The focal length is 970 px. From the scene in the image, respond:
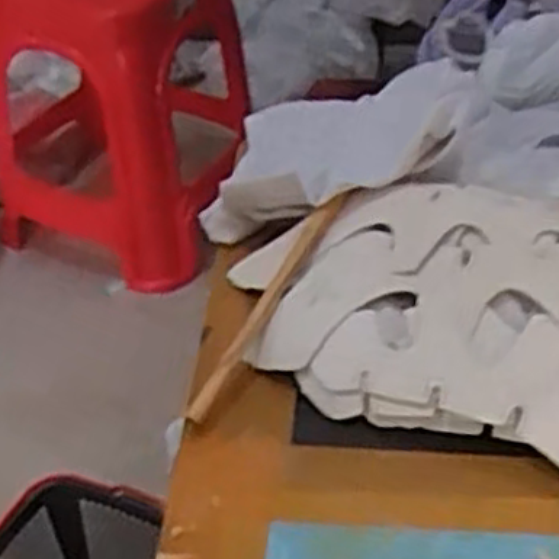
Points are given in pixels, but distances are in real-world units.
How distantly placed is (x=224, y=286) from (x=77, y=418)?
104.5 cm

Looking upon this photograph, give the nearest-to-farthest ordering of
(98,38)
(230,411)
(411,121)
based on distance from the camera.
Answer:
1. (230,411)
2. (411,121)
3. (98,38)

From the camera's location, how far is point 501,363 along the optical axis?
1.454 feet

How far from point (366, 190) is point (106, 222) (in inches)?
42.83

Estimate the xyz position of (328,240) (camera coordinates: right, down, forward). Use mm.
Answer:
(27, -21, 518)

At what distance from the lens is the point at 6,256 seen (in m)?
1.736

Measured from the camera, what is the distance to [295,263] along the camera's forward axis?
51.7 centimetres

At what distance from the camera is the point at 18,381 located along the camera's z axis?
156.3 cm

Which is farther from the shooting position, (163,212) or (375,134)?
(163,212)

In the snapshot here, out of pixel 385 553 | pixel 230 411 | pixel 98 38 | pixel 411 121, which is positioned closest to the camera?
pixel 385 553

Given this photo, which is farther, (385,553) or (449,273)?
(449,273)

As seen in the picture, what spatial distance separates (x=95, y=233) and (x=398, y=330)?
3.825 ft

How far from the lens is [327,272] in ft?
1.638

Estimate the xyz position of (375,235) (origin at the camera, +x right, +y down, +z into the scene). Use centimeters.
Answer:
(5.1, -2.3, 51.0)

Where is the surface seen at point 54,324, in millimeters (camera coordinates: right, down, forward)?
(-376, 75, 1634)

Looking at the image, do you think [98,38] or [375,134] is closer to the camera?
[375,134]

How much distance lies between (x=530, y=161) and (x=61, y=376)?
1179 mm

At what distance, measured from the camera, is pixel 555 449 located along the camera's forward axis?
42.2 cm

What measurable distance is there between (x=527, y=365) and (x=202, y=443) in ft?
0.504

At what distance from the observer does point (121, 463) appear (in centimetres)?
149.9

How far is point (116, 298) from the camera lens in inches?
65.46

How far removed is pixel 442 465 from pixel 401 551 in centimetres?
5.2

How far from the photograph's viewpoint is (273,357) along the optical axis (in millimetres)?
477
